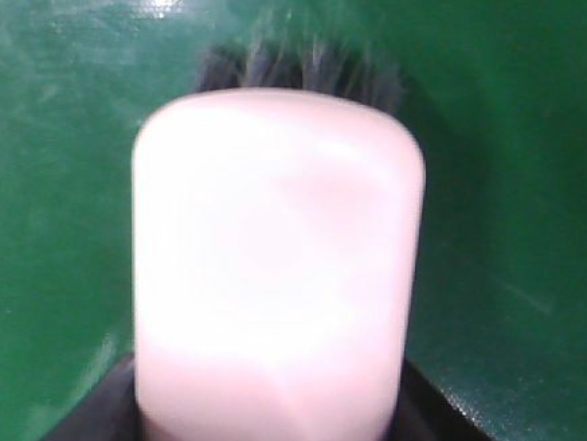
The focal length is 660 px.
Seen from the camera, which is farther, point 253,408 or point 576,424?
point 576,424

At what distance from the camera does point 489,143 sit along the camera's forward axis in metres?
0.14

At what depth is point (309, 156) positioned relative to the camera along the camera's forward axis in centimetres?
9.2

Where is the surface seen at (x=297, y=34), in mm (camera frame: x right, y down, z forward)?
(1, -36, 130)

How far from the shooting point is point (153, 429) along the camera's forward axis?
105 mm

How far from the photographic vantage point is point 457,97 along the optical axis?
0.13 metres

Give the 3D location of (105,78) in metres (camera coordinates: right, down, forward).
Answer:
(-0.039, -0.029, 0.136)

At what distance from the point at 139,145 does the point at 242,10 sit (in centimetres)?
4.2

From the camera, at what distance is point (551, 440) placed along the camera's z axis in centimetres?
16.2

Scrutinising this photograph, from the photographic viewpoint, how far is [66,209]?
14.8 cm

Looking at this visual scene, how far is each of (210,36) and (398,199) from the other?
0.06 meters

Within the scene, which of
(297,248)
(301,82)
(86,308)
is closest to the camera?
(297,248)

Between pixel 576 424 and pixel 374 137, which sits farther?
pixel 576 424

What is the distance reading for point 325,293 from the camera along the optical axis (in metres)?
0.10

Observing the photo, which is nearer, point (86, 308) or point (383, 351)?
point (383, 351)

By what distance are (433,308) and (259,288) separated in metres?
0.07

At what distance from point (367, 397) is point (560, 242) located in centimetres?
6.3

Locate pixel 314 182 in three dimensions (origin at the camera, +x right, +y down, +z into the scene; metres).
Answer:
(0.003, -0.005, 0.092)

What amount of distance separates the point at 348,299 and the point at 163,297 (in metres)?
0.03

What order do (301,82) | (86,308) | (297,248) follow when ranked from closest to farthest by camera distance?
(297,248)
(301,82)
(86,308)

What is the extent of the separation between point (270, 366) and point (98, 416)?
2.6 centimetres

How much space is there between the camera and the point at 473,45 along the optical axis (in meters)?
0.13

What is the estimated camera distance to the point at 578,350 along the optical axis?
15.0cm
